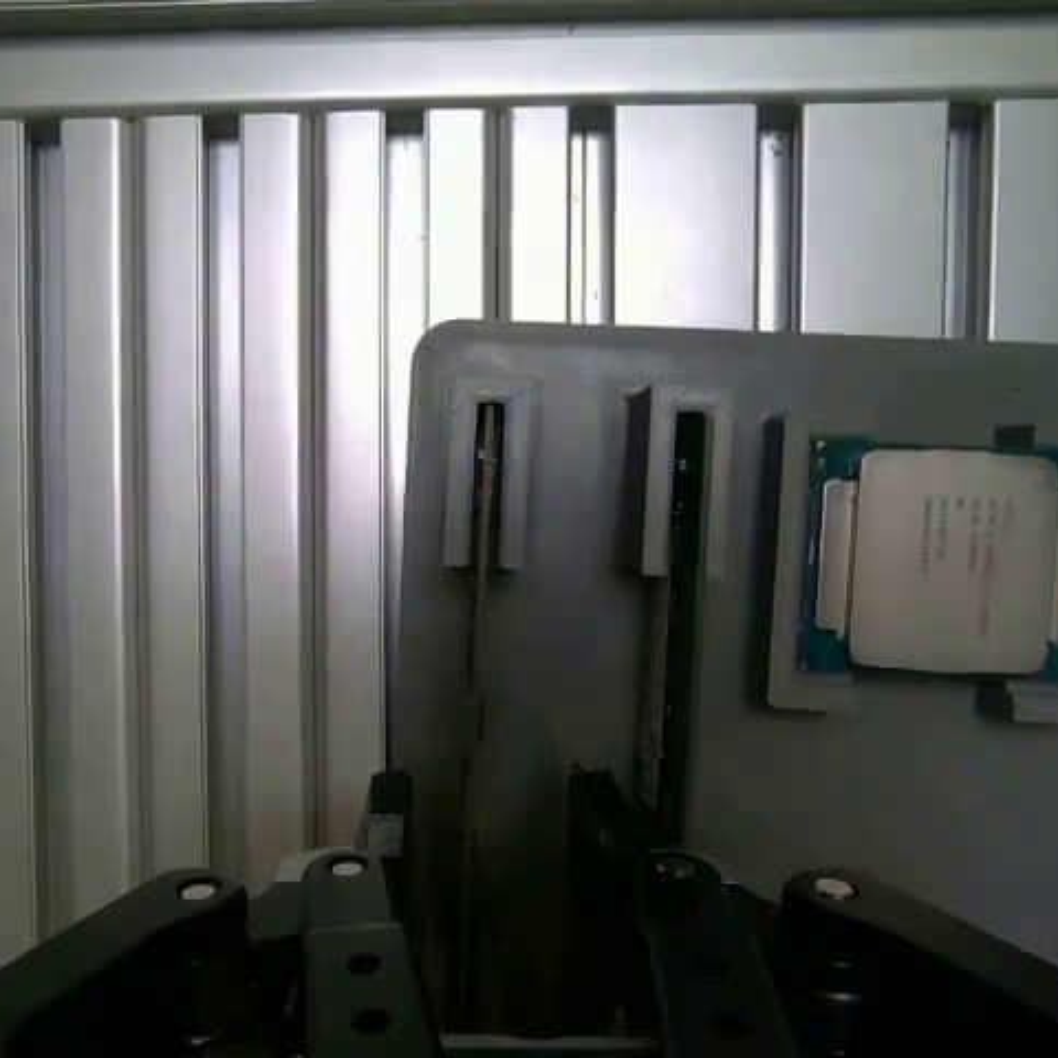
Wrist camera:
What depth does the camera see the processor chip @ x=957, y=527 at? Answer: roughly 6.4 inches
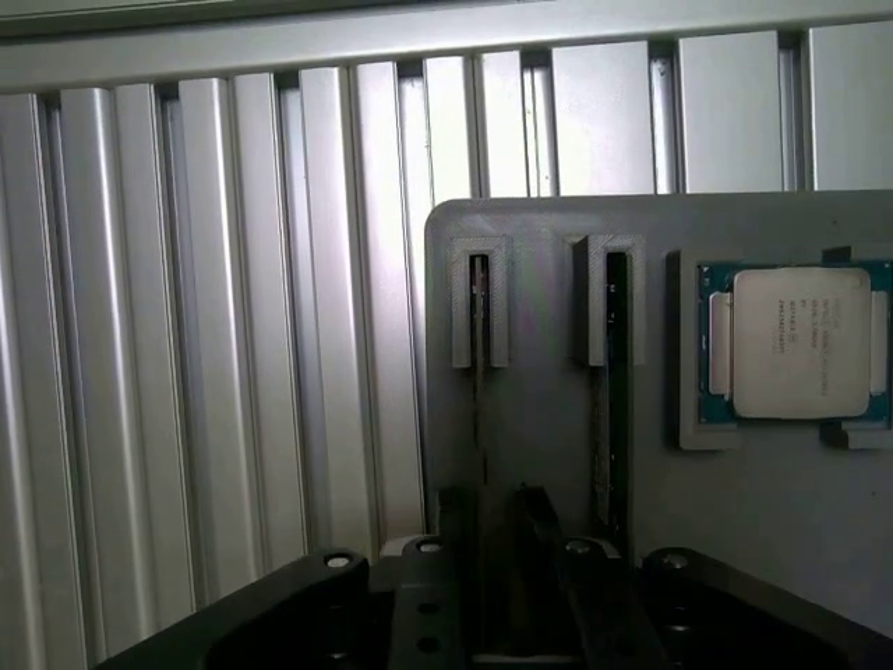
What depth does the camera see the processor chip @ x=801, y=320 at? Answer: roughly 5.9 inches
